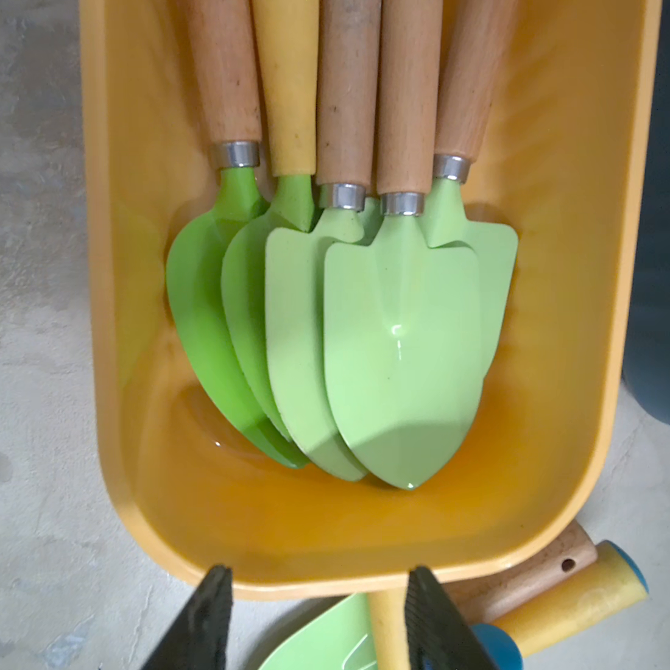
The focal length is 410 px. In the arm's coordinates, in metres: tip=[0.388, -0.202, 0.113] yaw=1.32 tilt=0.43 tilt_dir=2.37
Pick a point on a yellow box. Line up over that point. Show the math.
Yellow box: at (308, 534)
Spot straight below the gripper: (292, 472)
Gap right in the picture ≈ 0.003 m
Gap up in the picture ≈ -0.015 m
Picture right, in the arm's axes = (cos(yaw), sin(yaw)) = (cos(1.32), sin(1.32)) = (0.248, 0.969)
Picture up, in the arm's axes = (-sin(yaw), cos(yaw)) = (-0.969, 0.248)
Move = gap right * picture right + gap up * picture up = 0.003 * (0.248, 0.969) + (-0.015) * (-0.969, 0.248) = (0.015, -0.001) m
Goal = tip + move = (0.388, -0.202) + (0.015, -0.001) = (0.403, -0.203) m
Distance to move = sqrt(0.015^2 + (-0.001)^2) = 0.015 m
Lined up before the move (within 0.02 m)? 0.015 < 0.02, so yes
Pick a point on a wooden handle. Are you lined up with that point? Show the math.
Wooden handle: at (410, 28)
Spot straight below the gripper: (292, 472)
Gap right in the picture ≈ 0.040 m
Gap up in the picture ≈ 0.150 m
Picture right, in the arm's axes = (cos(yaw), sin(yaw)) = (cos(1.32), sin(1.32)) = (0.248, 0.969)
Picture up, in the arm's axes = (-sin(yaw), cos(yaw)) = (-0.969, 0.248)
Move = gap right * picture right + gap up * picture up = 0.040 * (0.248, 0.969) + 0.150 * (-0.969, 0.248) = (-0.135, 0.076) m
Goal = tip + move = (0.388, -0.202) + (-0.135, 0.076) = (0.253, -0.126) m
Distance to move = sqrt((-0.135)^2 + 0.076^2) = 0.155 m
Lined up (within 0.02 m)? 0.155 >= 0.02, so no
